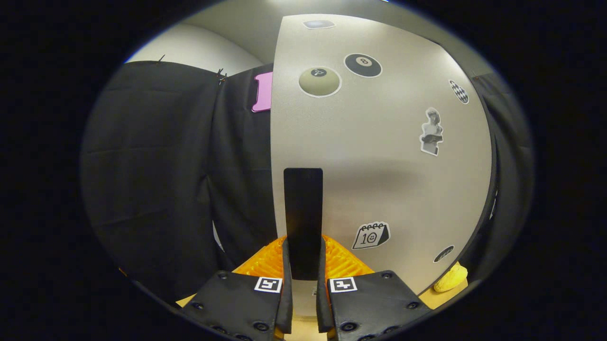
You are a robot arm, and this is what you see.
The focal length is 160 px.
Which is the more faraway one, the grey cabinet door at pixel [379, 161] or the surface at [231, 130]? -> the surface at [231, 130]
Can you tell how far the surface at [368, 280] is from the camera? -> ~6.0 cm
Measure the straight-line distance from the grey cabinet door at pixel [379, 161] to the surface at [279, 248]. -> ~12.8 cm
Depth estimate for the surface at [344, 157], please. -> ~13.7 cm
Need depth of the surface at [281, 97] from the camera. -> ~13.9 cm
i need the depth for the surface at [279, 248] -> ~11.3 cm
